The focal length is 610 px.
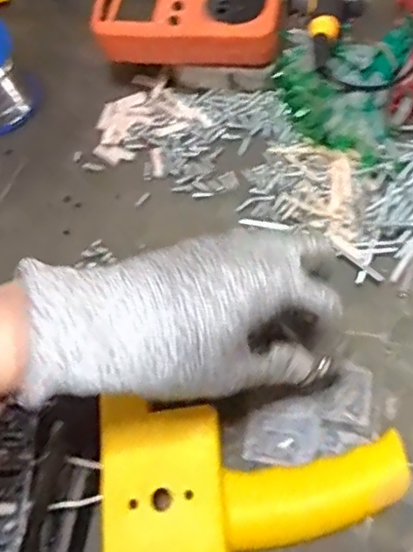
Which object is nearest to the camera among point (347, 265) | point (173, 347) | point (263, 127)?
point (173, 347)

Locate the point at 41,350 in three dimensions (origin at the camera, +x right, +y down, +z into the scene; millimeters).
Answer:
(-61, 26, 245)

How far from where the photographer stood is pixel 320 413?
354 millimetres

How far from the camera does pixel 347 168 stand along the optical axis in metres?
0.393

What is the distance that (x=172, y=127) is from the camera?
0.431 metres

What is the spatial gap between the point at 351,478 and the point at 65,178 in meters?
0.264

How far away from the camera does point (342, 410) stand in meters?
0.357

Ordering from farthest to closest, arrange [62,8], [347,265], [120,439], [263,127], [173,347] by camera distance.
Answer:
1. [62,8]
2. [263,127]
3. [347,265]
4. [120,439]
5. [173,347]

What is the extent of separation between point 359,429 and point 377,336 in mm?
53

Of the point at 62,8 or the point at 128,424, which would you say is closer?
the point at 128,424

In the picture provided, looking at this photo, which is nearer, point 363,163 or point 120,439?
point 120,439

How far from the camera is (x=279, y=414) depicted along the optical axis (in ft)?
1.178

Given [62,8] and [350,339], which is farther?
[62,8]

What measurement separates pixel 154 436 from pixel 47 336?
0.116 metres

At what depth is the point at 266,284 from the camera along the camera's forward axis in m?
0.272

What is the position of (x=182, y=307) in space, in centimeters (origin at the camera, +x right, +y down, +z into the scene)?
(-1.0, 1.2, 26.5)

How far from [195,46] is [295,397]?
0.234m

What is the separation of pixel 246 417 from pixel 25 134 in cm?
25.8

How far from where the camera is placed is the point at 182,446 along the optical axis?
337 mm

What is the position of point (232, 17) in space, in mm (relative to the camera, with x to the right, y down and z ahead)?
(17, -173, 387)

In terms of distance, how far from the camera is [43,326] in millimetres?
247

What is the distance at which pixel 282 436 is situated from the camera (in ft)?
1.174

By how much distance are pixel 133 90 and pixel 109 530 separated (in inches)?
11.38
